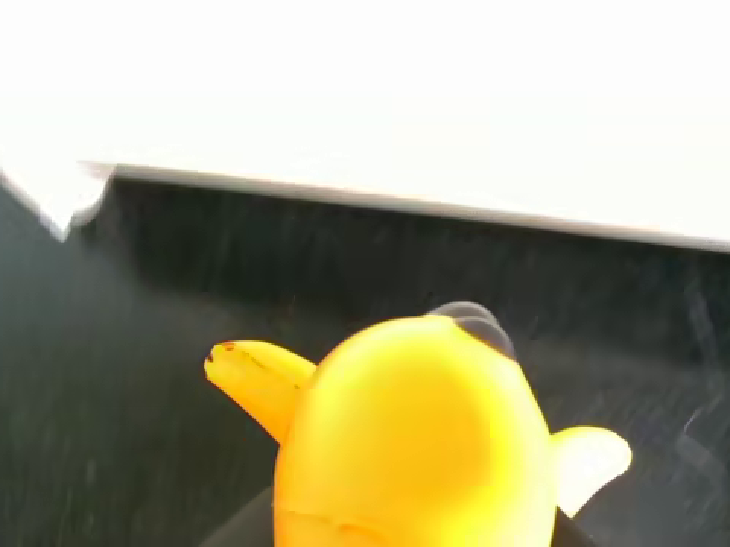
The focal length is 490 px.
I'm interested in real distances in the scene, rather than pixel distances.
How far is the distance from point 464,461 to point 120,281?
296 millimetres

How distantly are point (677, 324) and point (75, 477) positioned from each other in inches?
12.92

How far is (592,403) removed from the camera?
249mm

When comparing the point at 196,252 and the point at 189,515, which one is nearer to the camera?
the point at 189,515

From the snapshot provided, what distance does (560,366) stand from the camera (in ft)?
0.851

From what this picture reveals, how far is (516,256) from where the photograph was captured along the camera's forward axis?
0.963 feet

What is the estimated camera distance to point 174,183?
341 mm

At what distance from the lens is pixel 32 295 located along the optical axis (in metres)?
0.306

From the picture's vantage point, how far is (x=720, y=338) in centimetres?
26.0

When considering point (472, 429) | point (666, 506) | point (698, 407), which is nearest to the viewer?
point (472, 429)

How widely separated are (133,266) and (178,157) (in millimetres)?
107

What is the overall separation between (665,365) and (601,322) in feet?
0.125

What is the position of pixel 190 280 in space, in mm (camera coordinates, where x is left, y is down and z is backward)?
(105, 4, -302)

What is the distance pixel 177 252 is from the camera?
31.3 cm

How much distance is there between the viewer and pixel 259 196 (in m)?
0.329

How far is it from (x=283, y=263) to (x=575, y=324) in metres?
0.174

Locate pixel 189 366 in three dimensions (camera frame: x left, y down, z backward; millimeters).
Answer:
(97, 52, -276)

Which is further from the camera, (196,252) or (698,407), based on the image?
(196,252)

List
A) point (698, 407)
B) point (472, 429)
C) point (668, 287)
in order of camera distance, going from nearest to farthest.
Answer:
point (472, 429) → point (698, 407) → point (668, 287)

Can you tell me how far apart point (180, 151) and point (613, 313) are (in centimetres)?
24.4

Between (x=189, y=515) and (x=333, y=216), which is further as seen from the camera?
(x=333, y=216)

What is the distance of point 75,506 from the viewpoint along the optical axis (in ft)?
0.801

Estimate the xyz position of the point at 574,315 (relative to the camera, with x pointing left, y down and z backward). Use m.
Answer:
(-0.118, 0.024, -0.273)
